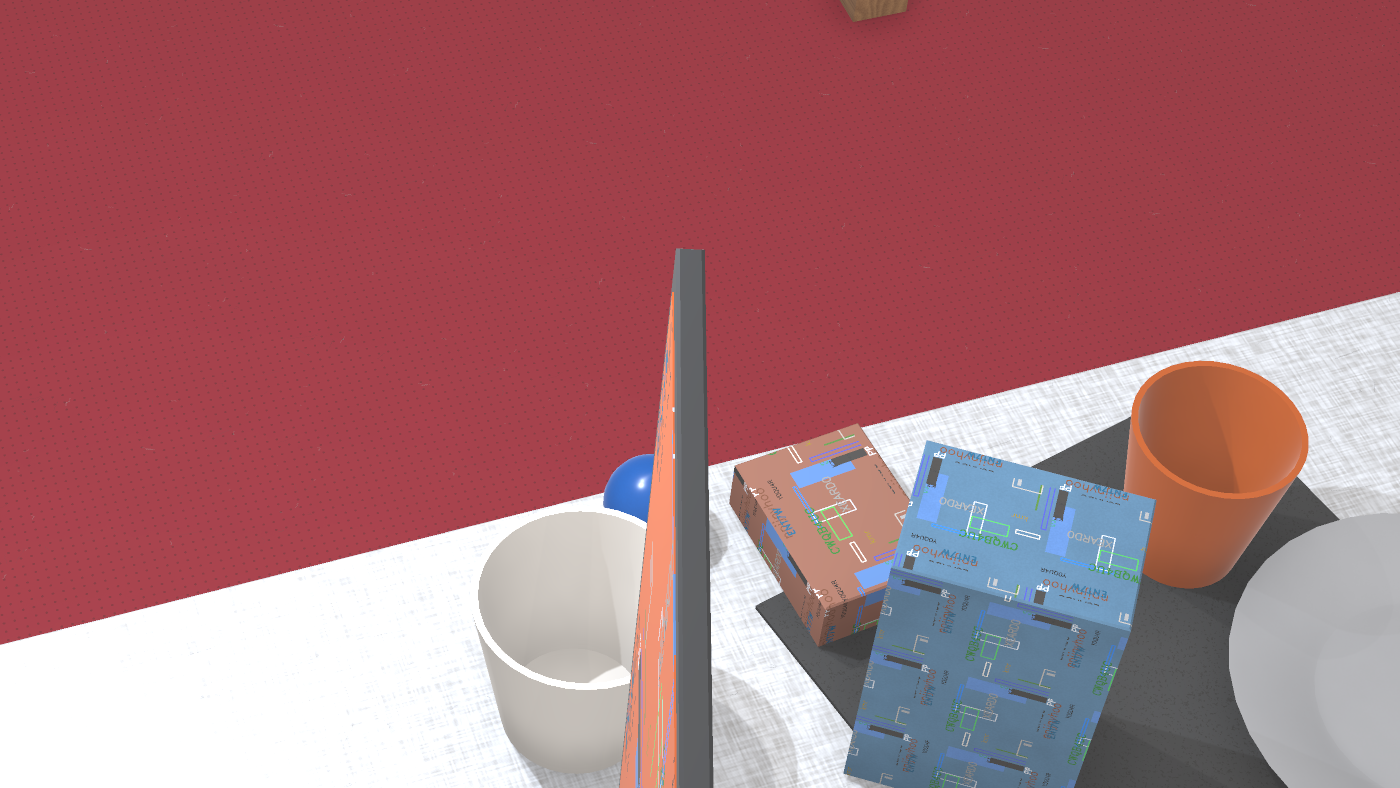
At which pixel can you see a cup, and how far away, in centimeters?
(1212, 451), 115.1 centimeters

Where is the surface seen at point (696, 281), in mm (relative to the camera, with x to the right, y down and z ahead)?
(-1, -31, 692)

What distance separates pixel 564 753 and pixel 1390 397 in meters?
0.457

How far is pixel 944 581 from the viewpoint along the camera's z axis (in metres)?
0.950

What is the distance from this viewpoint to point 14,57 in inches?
95.47

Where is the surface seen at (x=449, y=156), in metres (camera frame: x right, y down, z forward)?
(-0.235, -0.223, 2.386)

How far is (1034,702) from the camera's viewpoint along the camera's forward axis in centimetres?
99.1

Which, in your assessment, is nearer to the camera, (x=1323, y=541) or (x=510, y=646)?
(x=510, y=646)

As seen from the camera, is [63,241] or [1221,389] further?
[63,241]

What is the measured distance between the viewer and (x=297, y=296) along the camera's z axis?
2258mm

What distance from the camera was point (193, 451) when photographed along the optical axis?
2136mm

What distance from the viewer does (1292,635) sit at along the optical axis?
1.117 meters

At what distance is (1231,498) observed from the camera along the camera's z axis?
42.24 inches

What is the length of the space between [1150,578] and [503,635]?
29.8 cm

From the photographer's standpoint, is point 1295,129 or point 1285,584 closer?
point 1285,584

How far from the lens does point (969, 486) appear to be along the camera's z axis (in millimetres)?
980

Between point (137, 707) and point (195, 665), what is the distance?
3.1 cm

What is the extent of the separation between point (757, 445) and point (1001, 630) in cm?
123.0
